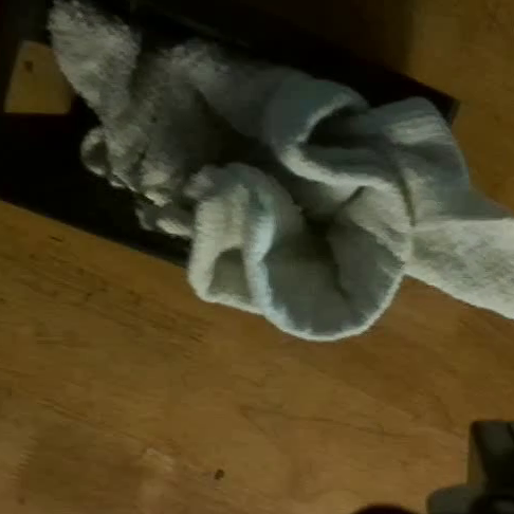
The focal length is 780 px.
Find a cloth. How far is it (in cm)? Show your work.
Pixel: (331, 157)
Edges: (274, 324), (343, 86)
Apparent span = sqrt((343 - 274)**2 + (324 - 86)**2) = 248 px
Physical span ~ 7.1 cm
Distance from the camera = focal length * physical span / apparent span = 780 * 7.1 / 248 = 22.3 cm
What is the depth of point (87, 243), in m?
0.368
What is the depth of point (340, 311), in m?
0.241
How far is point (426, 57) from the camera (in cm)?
35.8
